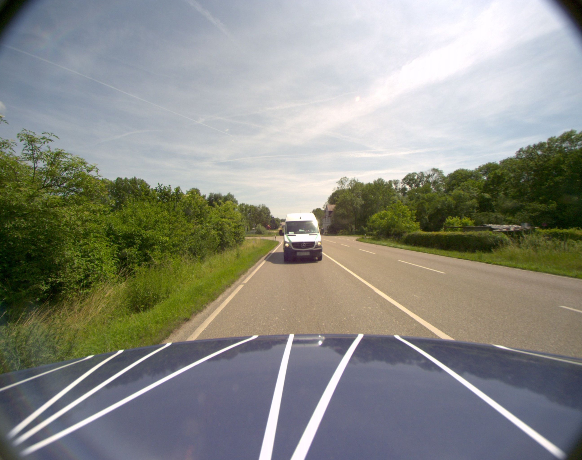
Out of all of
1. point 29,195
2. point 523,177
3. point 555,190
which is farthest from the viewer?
point 523,177

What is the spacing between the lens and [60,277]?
441cm

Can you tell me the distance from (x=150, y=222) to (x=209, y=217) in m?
7.53

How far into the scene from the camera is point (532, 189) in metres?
45.3

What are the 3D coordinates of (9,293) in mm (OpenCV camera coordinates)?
(-5285, 1150, 3817)

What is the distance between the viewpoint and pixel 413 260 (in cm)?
1085

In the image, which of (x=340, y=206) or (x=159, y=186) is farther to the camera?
(x=340, y=206)

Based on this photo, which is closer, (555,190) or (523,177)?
(555,190)

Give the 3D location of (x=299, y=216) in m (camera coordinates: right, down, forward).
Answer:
(0.45, -0.93, 12.11)

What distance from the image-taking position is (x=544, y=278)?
22.9 ft

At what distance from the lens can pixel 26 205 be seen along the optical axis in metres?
3.49

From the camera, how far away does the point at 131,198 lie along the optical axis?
996 centimetres

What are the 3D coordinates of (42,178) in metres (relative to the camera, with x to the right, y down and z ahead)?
(-5.26, -1.13, 4.30)

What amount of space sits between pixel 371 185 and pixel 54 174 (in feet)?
195

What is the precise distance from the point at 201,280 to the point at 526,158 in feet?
212

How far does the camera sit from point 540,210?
114ft

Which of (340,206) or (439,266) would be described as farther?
(340,206)

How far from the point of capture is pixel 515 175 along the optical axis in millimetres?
44010

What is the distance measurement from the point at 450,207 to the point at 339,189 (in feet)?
85.3

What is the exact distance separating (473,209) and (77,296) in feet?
209

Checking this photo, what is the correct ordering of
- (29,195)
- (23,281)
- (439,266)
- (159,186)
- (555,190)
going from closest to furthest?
(29,195), (23,281), (439,266), (159,186), (555,190)

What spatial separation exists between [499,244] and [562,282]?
269 inches

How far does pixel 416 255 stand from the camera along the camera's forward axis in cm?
1318
